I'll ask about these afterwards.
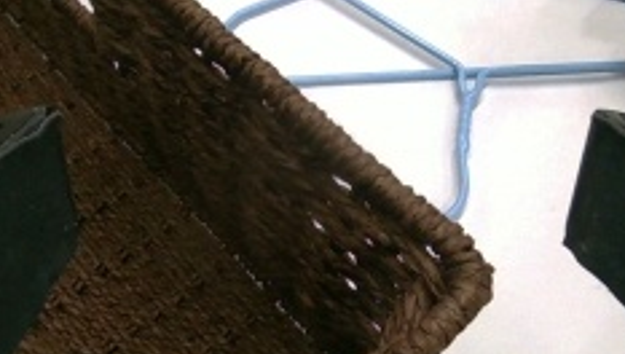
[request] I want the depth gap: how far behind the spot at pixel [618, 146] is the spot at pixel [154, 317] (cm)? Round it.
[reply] 13 cm
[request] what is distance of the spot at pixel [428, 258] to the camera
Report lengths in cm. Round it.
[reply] 12 cm
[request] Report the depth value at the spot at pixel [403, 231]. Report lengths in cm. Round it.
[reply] 12 cm
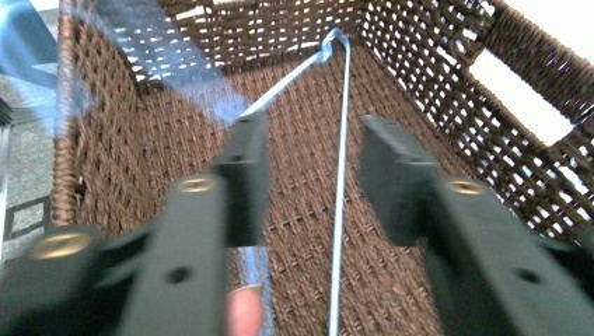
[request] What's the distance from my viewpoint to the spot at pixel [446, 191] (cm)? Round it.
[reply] 8 cm
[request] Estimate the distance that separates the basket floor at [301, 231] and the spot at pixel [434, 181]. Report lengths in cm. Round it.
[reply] 16 cm
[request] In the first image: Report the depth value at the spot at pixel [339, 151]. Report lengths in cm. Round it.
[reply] 12 cm
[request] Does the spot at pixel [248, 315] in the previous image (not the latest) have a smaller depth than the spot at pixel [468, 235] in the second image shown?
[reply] No
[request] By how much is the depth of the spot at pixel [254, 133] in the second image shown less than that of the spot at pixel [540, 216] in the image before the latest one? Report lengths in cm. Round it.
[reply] 17 cm
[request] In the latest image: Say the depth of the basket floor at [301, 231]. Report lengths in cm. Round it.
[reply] 23 cm
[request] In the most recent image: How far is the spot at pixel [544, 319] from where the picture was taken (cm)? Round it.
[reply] 5 cm
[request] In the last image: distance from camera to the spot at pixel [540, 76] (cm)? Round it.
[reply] 19 cm
